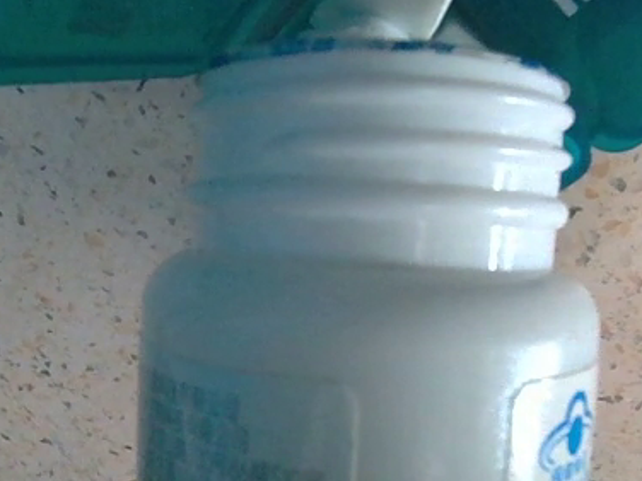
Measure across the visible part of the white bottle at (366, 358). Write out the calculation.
Physical span: about 4.0 cm
Endpoints: (143, 355), (595, 363)
Apparent span = sqrt((595 - 143)^2 + (363 - 355)^2) = 452 px
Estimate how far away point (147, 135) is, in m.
0.119
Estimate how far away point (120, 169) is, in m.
0.125
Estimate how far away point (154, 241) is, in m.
0.134
